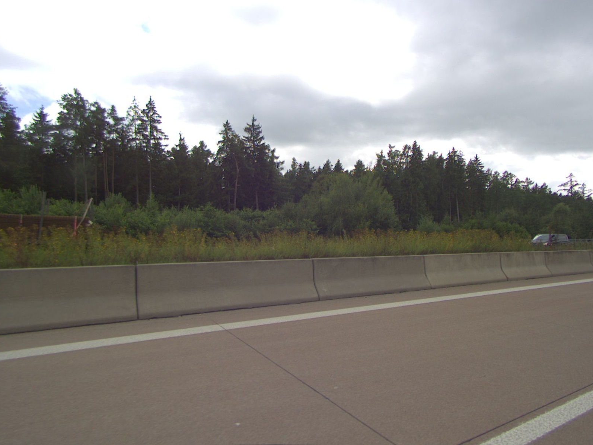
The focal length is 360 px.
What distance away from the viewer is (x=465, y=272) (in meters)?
10.5

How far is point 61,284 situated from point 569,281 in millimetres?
12667

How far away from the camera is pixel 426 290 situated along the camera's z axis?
343 inches

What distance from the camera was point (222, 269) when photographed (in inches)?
259

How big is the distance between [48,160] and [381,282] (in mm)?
77876

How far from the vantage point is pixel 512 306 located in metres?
7.18

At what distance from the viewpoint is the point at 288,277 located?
24.0 ft

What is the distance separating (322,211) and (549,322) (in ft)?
175

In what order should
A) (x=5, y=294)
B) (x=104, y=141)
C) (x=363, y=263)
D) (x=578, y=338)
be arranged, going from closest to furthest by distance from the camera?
(x=5, y=294) < (x=578, y=338) < (x=363, y=263) < (x=104, y=141)

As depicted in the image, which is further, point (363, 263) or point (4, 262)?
point (363, 263)

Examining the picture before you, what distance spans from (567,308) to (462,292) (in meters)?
1.90

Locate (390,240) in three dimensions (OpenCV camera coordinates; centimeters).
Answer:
(239, 45, 951)

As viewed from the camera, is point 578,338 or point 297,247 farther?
point 297,247

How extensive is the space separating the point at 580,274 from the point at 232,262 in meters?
12.1

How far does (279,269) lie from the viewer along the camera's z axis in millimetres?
7234

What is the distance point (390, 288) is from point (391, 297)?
0.95 meters

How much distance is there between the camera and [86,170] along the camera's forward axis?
224 ft

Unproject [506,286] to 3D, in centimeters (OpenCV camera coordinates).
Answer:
(535, 158, 963)

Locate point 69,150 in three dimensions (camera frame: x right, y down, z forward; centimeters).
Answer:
(-3997, -1217, 6207)

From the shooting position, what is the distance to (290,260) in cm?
744

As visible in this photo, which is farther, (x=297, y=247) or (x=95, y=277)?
(x=297, y=247)

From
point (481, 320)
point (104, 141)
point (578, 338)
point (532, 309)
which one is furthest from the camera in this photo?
point (104, 141)

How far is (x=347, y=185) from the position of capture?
6050 centimetres
